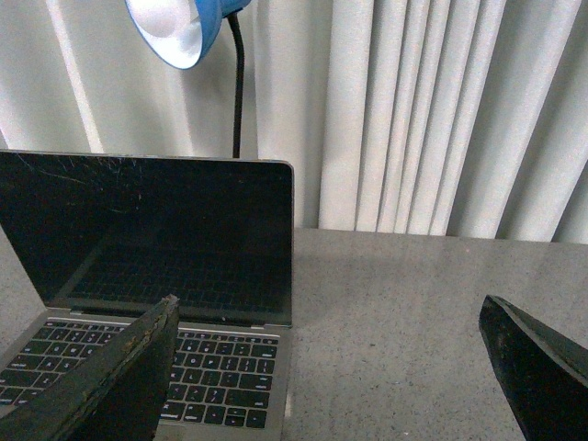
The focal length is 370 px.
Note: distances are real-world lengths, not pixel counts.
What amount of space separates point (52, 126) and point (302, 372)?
1.858 feet

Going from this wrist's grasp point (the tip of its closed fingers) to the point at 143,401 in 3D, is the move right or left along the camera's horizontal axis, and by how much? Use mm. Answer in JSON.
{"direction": "left", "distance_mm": 41}

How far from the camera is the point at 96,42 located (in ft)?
1.660

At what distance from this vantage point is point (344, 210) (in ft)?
1.996

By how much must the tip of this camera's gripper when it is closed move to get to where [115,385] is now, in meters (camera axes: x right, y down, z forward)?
(-0.042, 0.008, -0.031)

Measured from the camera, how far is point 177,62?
0.390 meters

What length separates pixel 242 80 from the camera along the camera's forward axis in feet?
1.487

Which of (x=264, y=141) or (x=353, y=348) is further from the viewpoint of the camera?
(x=264, y=141)

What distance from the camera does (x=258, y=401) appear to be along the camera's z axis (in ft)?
1.137

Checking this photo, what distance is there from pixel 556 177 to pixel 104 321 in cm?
66.5

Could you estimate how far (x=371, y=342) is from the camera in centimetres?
42.0

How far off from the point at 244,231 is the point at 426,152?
33.0 cm

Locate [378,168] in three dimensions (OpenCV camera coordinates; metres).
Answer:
(0.127, -0.086, 0.555)

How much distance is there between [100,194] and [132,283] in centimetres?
11.8

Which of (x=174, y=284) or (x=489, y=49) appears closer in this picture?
(x=174, y=284)

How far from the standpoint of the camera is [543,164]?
558mm

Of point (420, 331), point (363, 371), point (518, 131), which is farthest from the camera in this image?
point (518, 131)

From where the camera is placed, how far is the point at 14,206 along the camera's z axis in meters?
0.352

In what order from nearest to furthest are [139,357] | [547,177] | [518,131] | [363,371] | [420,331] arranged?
1. [139,357]
2. [363,371]
3. [420,331]
4. [518,131]
5. [547,177]

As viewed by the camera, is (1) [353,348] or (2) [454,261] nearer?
(1) [353,348]

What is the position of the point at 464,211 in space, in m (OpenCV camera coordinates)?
(0.293, -0.023, 0.627)

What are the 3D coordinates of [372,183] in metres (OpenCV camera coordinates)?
(0.122, -0.065, 0.572)

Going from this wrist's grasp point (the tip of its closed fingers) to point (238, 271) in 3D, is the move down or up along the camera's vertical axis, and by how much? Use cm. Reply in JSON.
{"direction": "down", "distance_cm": 2.6}

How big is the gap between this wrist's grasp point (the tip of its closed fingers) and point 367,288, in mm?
416

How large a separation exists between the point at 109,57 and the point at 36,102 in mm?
159

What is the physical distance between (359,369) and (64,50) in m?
0.557

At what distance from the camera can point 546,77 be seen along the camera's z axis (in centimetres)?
46.6
